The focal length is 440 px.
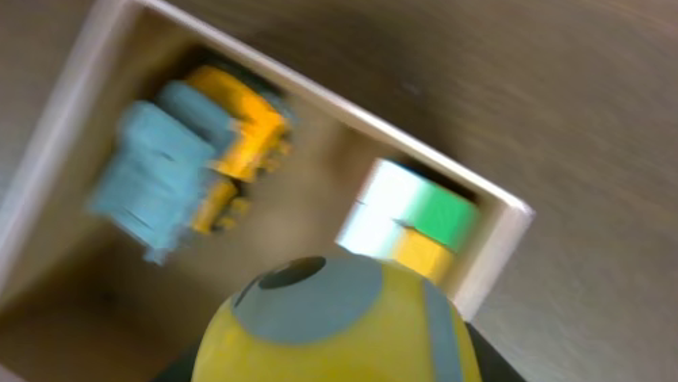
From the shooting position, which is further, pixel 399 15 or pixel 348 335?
pixel 399 15

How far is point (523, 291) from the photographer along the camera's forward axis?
268 mm

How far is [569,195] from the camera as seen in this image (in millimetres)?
264

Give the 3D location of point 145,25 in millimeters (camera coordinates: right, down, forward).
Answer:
(-91, -78, 201)

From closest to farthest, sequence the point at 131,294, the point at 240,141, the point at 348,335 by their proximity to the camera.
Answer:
the point at 348,335 → the point at 240,141 → the point at 131,294

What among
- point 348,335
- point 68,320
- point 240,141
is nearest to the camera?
point 348,335

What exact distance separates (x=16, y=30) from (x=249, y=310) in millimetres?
331

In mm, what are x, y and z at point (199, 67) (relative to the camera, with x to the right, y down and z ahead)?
(-84, -74, 260)

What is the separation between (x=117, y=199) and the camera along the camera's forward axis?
0.219 m

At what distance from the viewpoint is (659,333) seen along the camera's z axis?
26.2 centimetres

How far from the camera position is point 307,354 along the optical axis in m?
0.063

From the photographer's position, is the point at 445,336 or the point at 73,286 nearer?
the point at 445,336

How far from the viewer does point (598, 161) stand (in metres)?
0.262

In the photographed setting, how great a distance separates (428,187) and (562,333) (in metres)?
0.134

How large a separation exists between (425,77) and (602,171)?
117 mm

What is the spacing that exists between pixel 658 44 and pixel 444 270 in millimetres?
185

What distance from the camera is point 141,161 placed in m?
0.218

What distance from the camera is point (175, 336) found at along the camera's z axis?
0.287 metres

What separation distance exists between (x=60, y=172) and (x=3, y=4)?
0.183 m

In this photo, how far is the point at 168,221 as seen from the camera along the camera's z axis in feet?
0.717

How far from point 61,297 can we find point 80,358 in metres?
0.046

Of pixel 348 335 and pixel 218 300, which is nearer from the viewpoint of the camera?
pixel 348 335

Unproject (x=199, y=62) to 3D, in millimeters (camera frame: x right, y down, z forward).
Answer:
(-83, -77, 259)
